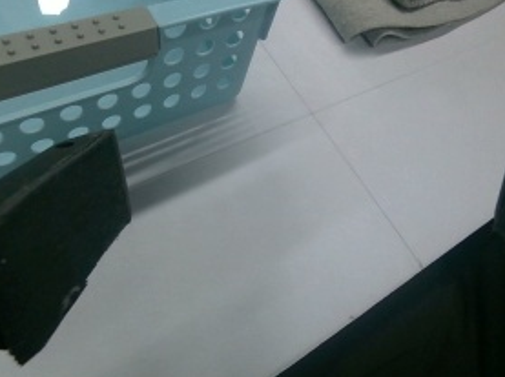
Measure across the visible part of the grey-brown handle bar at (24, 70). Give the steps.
True span ~ 1.6 cm
Opposite edges: (15, 34), (30, 90)
Span in the image = sqrt((30 - 15)**2 + (90 - 34)**2) = 58 px
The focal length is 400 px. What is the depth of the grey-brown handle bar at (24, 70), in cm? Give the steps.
Distance = focal length * true span / span in the image = 400 * 1.6 / 58 = 11.0 cm
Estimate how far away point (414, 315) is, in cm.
24.8
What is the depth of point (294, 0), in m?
0.281
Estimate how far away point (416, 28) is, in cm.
28.4
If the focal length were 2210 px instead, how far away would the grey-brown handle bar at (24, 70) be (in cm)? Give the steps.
Distance = focal length * true span / span in the image = 2210 * 1.6 / 58 = 61.0 cm
